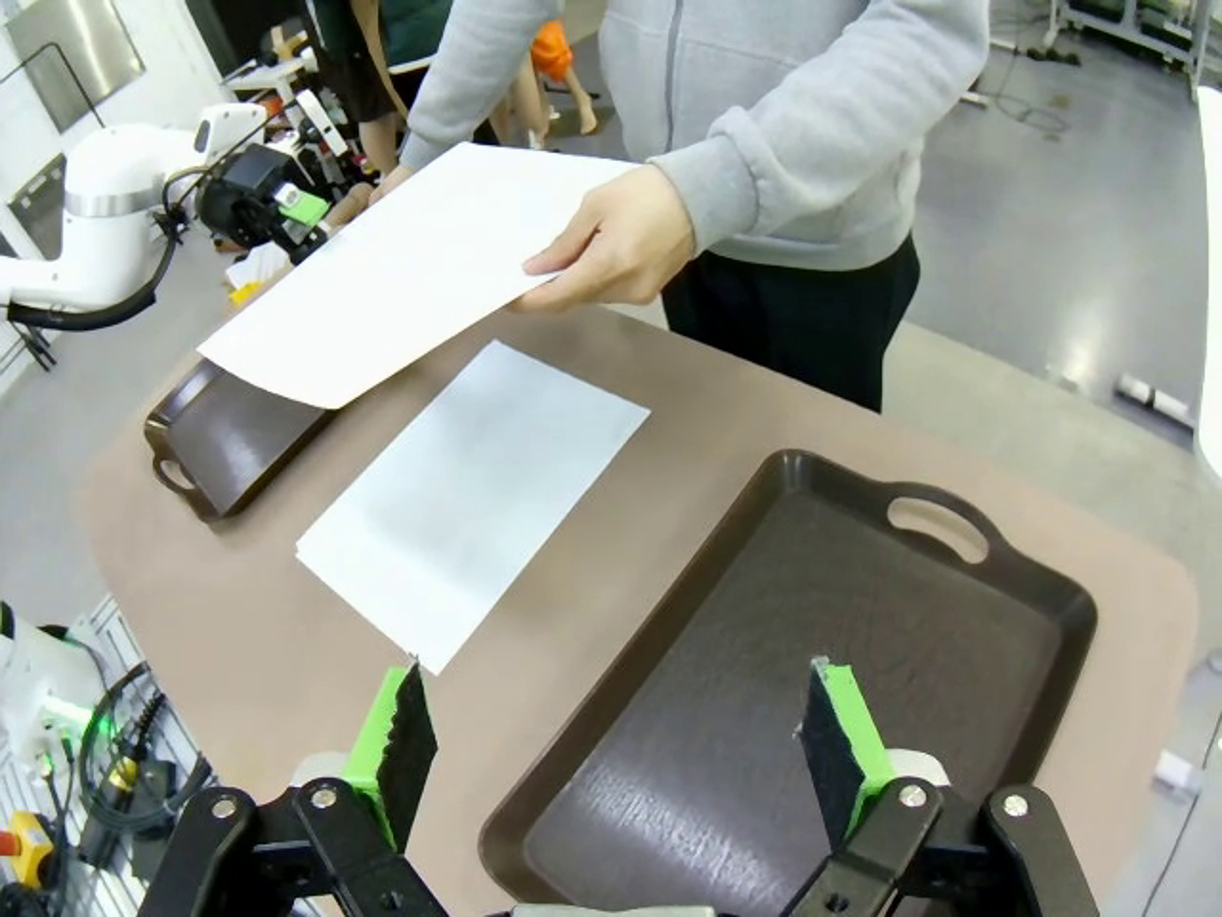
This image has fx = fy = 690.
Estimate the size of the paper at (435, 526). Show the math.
Actual size ≈ 29.4 cm
Endpoints: (363, 613), (564, 375)
Apparent size = √((564 - 363)² + (613 - 375)²) = 312 px
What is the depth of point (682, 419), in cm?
61.0
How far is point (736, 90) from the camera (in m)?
0.533
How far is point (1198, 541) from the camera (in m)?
1.240
